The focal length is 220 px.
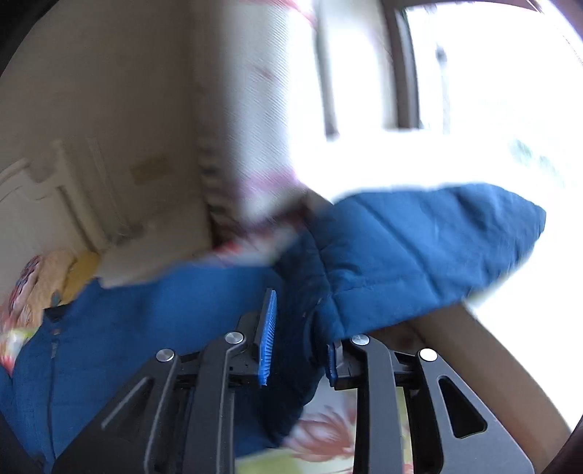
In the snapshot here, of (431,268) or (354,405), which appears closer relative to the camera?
(431,268)

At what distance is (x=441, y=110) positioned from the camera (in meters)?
0.428

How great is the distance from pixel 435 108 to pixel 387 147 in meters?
0.290

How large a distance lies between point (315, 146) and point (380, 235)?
25.8 centimetres

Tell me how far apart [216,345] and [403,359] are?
2.68 inches

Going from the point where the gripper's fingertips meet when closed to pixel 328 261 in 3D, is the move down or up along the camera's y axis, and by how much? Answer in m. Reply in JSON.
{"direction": "up", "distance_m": 0.026}

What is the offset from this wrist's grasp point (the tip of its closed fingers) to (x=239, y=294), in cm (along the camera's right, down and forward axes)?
(-4.1, 0.3, 3.2)

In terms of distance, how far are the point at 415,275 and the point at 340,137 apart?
438 mm

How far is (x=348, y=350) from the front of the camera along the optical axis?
2.87 inches

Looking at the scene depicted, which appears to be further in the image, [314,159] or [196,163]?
[196,163]

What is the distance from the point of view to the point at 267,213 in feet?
1.012

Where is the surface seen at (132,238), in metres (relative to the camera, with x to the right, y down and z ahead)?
(-0.636, -0.011, 0.730)

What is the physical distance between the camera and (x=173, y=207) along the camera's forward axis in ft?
2.881

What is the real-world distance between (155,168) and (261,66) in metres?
0.819

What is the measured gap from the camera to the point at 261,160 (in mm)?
265

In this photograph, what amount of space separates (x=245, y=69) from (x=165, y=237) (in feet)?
2.113

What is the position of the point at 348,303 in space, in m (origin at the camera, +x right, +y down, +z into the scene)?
(0.022, 0.025, 0.087)

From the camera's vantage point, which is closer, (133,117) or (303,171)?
(303,171)

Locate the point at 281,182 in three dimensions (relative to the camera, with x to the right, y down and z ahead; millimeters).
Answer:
(-16, -79, 296)

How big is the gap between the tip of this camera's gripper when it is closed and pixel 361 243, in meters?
0.052

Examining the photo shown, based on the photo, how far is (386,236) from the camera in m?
0.114

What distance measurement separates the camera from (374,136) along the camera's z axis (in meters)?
0.441

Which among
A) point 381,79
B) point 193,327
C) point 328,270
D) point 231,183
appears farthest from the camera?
point 381,79

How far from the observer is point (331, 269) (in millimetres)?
106

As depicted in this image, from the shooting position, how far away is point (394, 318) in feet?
0.265

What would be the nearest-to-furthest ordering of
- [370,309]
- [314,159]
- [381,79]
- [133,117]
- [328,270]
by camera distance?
[370,309] → [328,270] → [314,159] → [381,79] → [133,117]

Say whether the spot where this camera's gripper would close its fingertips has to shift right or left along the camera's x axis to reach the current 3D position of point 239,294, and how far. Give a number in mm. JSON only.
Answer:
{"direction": "left", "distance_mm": 41}
